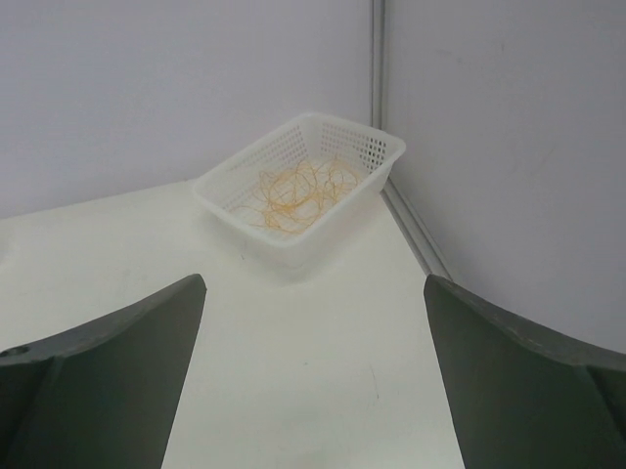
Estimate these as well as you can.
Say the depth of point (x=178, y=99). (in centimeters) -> Depth: 78.2 centimeters.
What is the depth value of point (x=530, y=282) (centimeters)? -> Its depth is about 48.5 centimeters.
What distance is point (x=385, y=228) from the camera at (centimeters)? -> 76.0 centimeters.
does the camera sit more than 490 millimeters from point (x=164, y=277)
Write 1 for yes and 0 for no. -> 1
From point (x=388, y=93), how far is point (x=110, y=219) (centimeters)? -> Looks like 67.4 centimeters.
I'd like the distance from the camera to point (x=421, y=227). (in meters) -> Around 0.764 meters.
